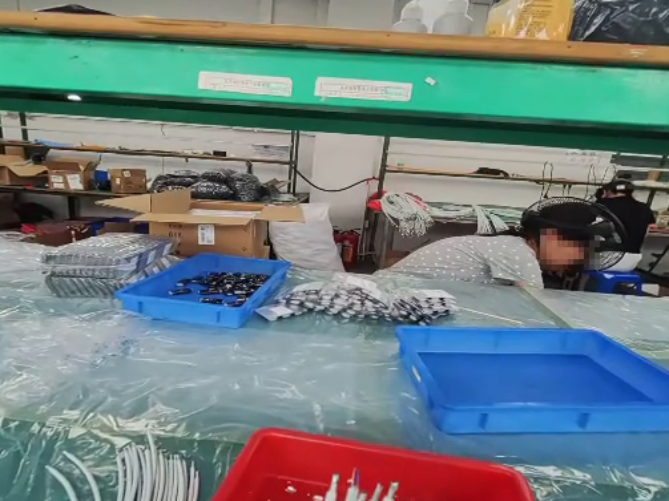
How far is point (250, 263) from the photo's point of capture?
1064 mm

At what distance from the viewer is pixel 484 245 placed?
120.5 cm

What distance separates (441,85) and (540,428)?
1.712 feet

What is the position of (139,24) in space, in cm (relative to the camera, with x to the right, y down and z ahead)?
(-14.8, -22.9, 31.2)

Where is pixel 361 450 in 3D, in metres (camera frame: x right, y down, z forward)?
(0.026, 0.248, 0.393)

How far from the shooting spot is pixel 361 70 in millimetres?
319

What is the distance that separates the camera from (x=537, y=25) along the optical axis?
12.23 inches

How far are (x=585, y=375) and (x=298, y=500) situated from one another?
20.28 inches

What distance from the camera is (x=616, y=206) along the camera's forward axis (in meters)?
2.540

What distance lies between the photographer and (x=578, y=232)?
3.864 feet

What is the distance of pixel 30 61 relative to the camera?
336 millimetres

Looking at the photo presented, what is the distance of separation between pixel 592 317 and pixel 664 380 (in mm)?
367

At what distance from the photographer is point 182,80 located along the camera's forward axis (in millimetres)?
331

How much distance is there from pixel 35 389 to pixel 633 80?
0.740m

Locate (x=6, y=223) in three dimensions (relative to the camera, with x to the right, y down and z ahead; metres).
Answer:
(-2.782, -0.315, 3.555)

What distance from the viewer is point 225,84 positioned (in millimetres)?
327

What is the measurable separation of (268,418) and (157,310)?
15.19 inches

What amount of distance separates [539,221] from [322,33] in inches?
44.98
